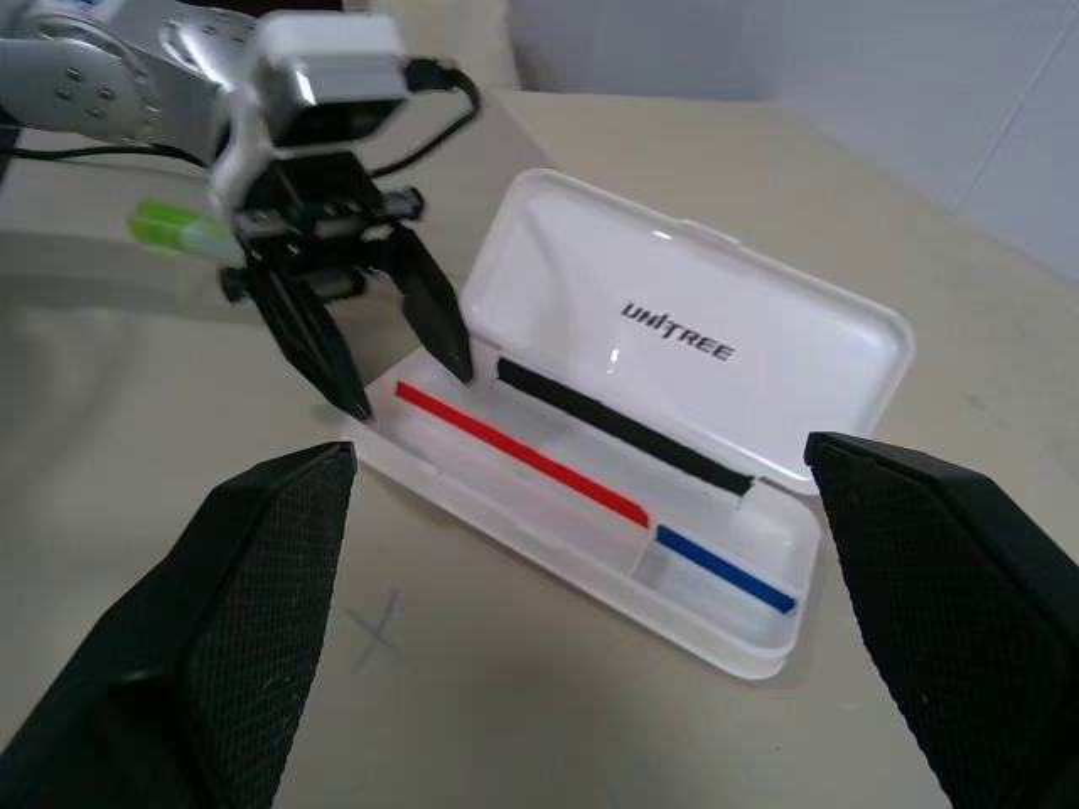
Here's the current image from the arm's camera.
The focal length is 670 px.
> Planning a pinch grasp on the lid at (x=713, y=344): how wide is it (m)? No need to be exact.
0.09
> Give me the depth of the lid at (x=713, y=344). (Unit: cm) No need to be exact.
29
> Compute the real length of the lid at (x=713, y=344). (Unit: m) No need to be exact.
0.19
